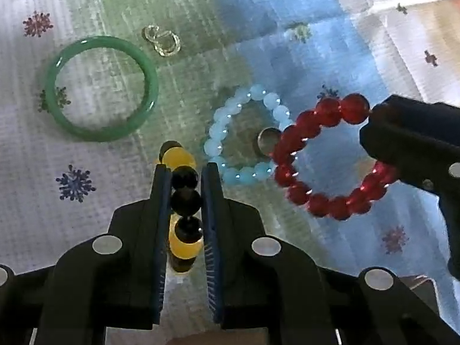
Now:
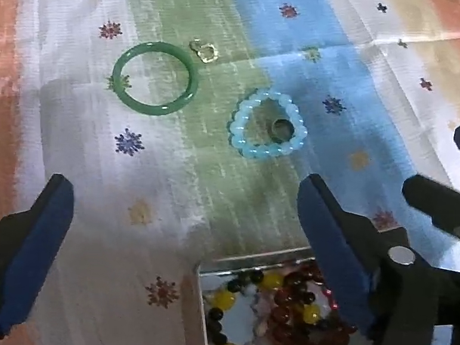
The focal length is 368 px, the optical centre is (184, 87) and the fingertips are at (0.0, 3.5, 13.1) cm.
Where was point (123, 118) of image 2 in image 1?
[64, 150]
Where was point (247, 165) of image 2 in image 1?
[229, 194]
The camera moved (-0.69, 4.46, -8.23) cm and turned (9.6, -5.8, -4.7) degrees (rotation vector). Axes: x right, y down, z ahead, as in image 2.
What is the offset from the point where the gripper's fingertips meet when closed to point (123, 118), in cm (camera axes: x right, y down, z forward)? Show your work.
Match in image 1: (64, 150)
Lens distortion: small
With the camera's turn undone = (64, 150) rotated by (-9.6, 5.8, 4.7) degrees = (93, 204)
Parallax in y = 204 − 118 = 86 px
Pixels from centre = 204 − 87 = 117 px
Depth = (focal length × move down − pixels from centre × move ahead) ÷ parallax = (368 × 4.46 − 117 × (-8.23)) ÷ 86 = (1641.28 − (-962.91)) ÷ 86 = 2604.19 ÷ 86 = 30.3 cm
Right of the camera = (x − centre x) × depth ÷ focal length = (123 − 184) × 30.3 ÷ 368 = -5.0 cm
Down from the camera = (y − centre y) × depth ÷ focal length = (118 − 87) × 30.3 ÷ 368 = 2.6 cm
From the fingertips = (right, down, depth) − fingertips = (-5.0, 2.6, 30.3) − (0.0, 3.5, 13.1) = (-5.0, -0.9, 17.2) cm
Between the fingers? no
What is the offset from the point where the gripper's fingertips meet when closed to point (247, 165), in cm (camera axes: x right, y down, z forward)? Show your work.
Match in image 1: (229, 194)
Lens distortion: small
With the camera's turn undone = (229, 194) rotated by (-9.6, 5.8, 4.7) degrees = (259, 273)
Parallax in y = 273 − 165 = 108 px
Pixels from centre = 273 − 87 = 186 px
Depth = (focal length × move down − pixels from centre × move ahead) ÷ parallax = (368 × 4.46 − 186 × (-8.23)) ÷ 108 = (1641.28 − (-1530.78)) ÷ 108 = 3172.06 ÷ 108 = 29.4 cm
Right of the camera = (x − centre x) × depth ÷ focal length = (247 − 184) × 29.4 ÷ 368 = 5.0 cm
Down from the camera = (y − centre y) × depth ÷ focal length = (165 − 87) × 29.4 ÷ 368 = 6.2 cm
From the fingertips = (right, down, depth) − fingertips = (5.0, 6.2, 29.4) − (0.0, 3.5, 13.1) = (5.0, 2.7, 16.3) cm
Between the fingers? no
